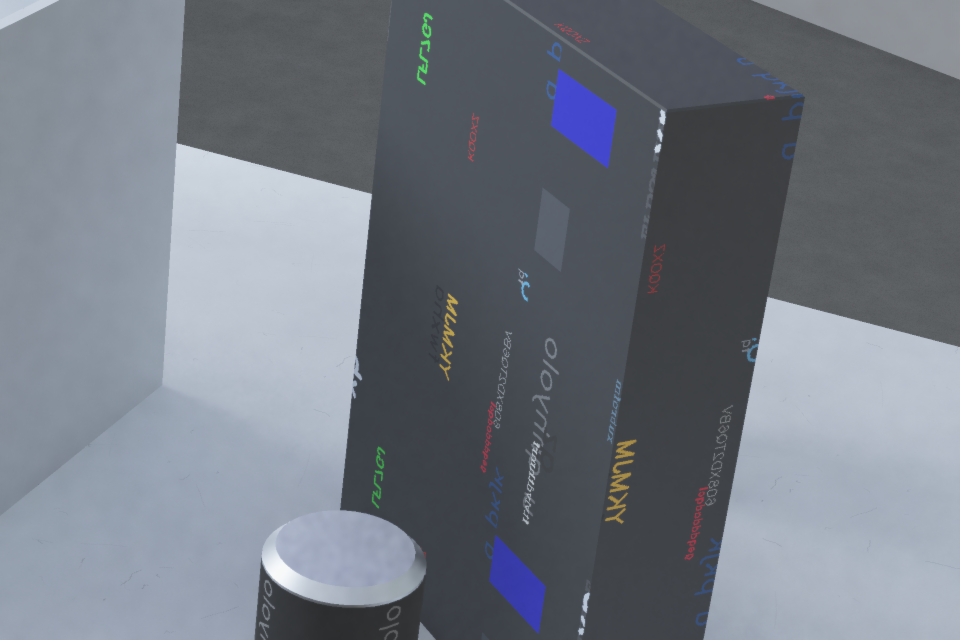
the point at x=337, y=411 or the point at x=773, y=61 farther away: the point at x=773, y=61
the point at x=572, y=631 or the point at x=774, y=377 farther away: the point at x=774, y=377
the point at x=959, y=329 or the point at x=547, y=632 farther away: the point at x=959, y=329
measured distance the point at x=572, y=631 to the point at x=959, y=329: 218.9 cm
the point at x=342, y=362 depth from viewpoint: 115.5 cm
